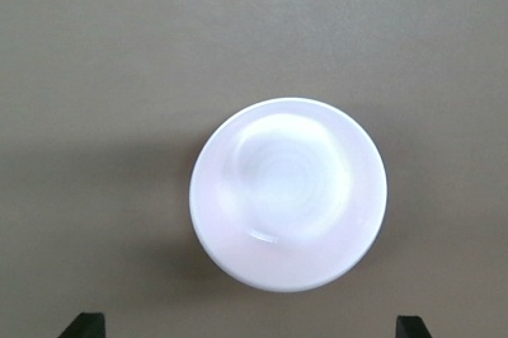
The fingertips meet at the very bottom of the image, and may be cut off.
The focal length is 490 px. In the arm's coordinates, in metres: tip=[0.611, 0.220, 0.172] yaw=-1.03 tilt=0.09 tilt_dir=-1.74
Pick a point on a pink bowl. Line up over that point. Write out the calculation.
Pink bowl: at (290, 195)
Where the gripper would land: (250, 194)
Offset right in the image ≈ 0.027 m
Offset up in the image ≈ -0.001 m
Image right, in the arm's axes = (cos(yaw), sin(yaw)) = (cos(-1.03), sin(-1.03)) = (0.515, -0.857)
Image up, in the arm's axes = (-sin(yaw), cos(yaw)) = (0.857, 0.515)
Move = offset right × image right + offset up × image up = 0.027 × (0.515, -0.857) + (-0.001) × (0.857, 0.515) = (0.013, -0.024) m
New position = tip + move = (0.611, 0.220) + (0.013, -0.024) = (0.624, 0.196) m
Distance to move = √(0.013² + (-0.024)²) = 0.027 m
Lined up before the move (within 0.02 m)? 0.027 ≥ 0.02, so no
